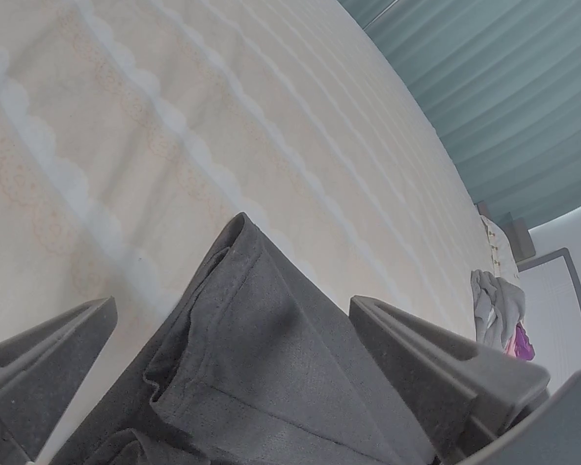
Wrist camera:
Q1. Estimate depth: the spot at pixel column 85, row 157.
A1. 3.7 inches

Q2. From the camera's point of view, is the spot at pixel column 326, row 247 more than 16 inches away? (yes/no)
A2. no

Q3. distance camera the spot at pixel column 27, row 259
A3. 2.8 inches

